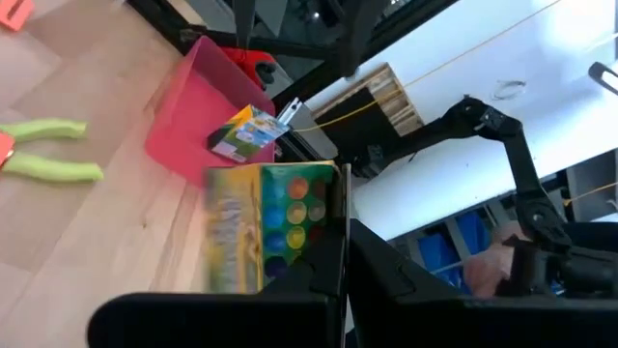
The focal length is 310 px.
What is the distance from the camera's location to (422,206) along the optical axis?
3.461 meters

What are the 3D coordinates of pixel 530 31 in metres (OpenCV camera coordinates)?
(1.693, -1.129, 2.393)

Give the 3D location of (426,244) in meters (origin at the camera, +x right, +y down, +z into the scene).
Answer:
(1.460, 0.849, 3.980)

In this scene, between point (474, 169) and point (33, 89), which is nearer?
point (33, 89)

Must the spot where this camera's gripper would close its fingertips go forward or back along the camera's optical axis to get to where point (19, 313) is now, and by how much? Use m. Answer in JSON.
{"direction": "forward", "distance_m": 0.128}

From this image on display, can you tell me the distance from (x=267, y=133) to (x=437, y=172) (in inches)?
125.50

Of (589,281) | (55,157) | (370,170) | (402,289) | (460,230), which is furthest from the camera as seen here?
(460,230)

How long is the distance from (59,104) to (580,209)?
5384mm

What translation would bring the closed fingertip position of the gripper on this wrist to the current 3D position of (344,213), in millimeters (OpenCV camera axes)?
(1, -7, 0)

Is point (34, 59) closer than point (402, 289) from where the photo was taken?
No

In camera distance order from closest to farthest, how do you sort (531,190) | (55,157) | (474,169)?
(55,157), (531,190), (474,169)

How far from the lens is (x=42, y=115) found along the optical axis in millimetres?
317

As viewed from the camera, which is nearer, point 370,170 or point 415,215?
point 370,170

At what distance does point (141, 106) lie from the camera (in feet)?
1.432

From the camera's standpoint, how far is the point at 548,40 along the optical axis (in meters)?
2.481

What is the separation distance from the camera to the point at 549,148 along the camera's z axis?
3.212 metres

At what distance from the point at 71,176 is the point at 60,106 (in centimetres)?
9.5

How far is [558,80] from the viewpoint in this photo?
2811 mm

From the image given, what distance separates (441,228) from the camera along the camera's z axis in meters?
4.012

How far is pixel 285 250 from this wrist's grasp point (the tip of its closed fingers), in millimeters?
22

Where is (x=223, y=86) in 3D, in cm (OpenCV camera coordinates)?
(-17.2, -17.7, 60.9)

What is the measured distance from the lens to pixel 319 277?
0.065 m

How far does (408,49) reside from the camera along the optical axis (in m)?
2.435

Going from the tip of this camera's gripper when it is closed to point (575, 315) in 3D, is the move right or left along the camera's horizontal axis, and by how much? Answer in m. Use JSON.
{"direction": "right", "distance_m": 0.019}

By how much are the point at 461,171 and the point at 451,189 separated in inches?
8.61

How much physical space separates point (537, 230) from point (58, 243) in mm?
629

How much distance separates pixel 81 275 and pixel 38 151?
128mm
